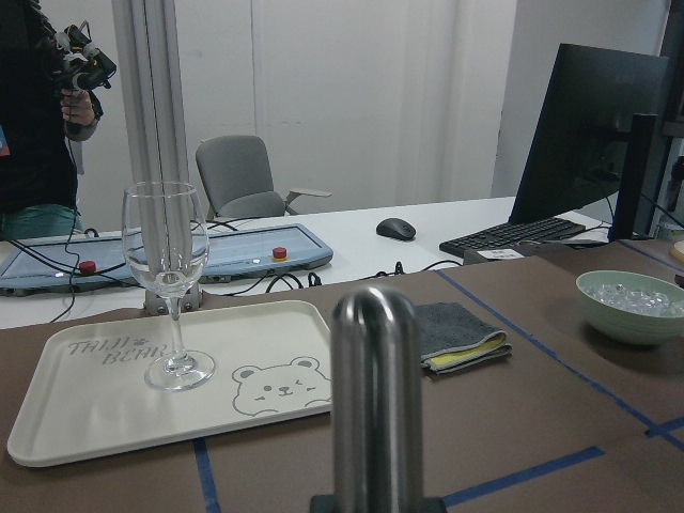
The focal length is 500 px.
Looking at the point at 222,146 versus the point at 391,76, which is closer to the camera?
the point at 222,146

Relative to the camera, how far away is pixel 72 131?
1.318 m

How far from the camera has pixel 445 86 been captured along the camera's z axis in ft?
8.178

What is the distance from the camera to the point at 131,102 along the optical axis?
21.18 inches

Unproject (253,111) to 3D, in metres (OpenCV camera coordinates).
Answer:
(-0.445, -0.742, 2.494)

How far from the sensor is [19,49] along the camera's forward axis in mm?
1001

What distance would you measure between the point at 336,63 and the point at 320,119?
0.287m

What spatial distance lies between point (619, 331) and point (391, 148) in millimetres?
2338

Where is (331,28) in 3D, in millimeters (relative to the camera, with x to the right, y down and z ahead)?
(-53, -1154, 2480)

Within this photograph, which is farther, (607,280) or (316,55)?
(316,55)

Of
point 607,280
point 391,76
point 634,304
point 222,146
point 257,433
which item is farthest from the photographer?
point 391,76

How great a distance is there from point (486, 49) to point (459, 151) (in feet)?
1.569

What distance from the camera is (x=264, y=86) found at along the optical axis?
2.469 metres

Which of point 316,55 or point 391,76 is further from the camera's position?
point 391,76

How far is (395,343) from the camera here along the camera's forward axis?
0.337ft

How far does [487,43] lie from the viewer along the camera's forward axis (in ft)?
7.277

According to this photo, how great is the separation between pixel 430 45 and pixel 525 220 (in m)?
1.879

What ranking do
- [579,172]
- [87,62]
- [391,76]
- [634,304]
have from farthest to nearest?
[391,76], [87,62], [579,172], [634,304]

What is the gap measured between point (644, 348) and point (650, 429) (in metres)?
0.160

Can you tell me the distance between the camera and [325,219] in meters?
1.389

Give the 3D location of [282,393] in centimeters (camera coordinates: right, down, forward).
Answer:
(-5.9, 13.3, 49.0)

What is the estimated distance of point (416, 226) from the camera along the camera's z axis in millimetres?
1364

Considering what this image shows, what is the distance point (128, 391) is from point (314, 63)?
2.314 metres
